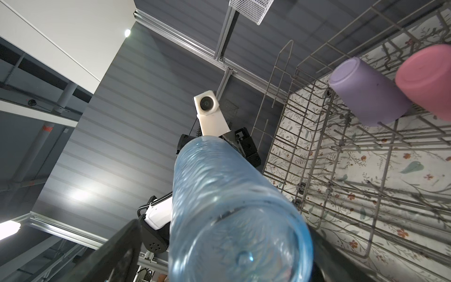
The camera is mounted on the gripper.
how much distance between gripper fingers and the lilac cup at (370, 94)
14.9 inches
